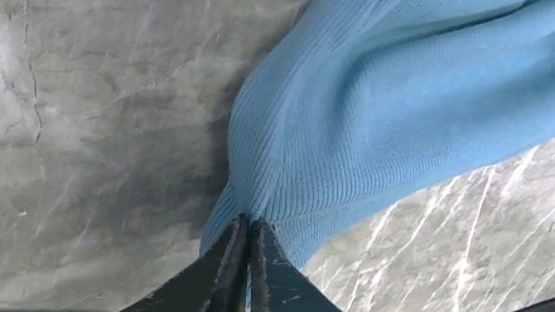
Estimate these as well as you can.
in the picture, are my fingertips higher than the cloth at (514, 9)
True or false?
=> False.
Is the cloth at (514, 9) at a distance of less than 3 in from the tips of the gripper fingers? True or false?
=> False.
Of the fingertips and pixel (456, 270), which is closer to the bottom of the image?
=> Pixel (456, 270).
